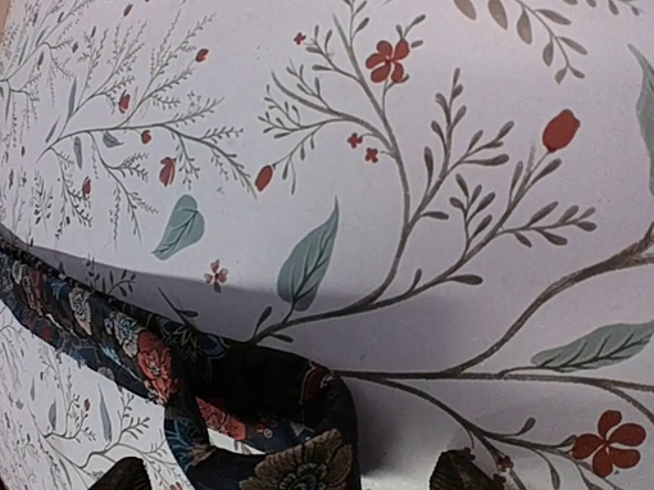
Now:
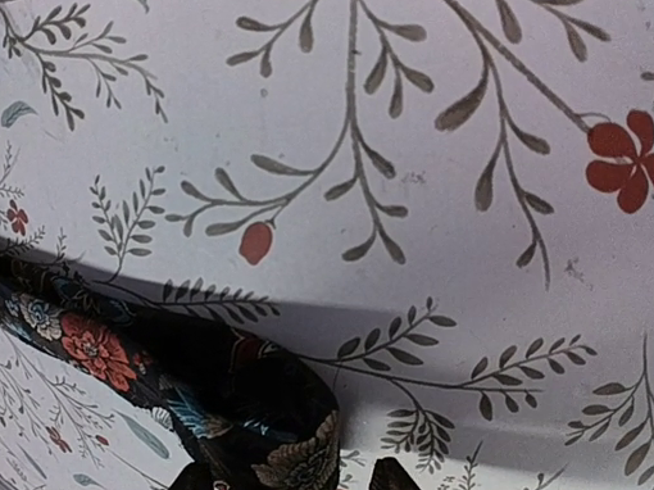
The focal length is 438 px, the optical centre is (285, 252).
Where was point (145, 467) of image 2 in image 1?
out of view
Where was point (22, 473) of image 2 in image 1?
out of view
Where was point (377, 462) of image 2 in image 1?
on the gripper
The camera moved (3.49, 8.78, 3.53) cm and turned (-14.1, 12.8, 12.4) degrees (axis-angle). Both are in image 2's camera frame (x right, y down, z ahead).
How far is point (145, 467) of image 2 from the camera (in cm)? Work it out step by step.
In image 1: out of view, so can't triangulate
Depth ≈ 15.9 cm
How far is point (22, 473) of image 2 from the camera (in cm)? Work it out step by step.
In image 1: out of view, so can't triangulate
Depth ≈ 25.9 cm
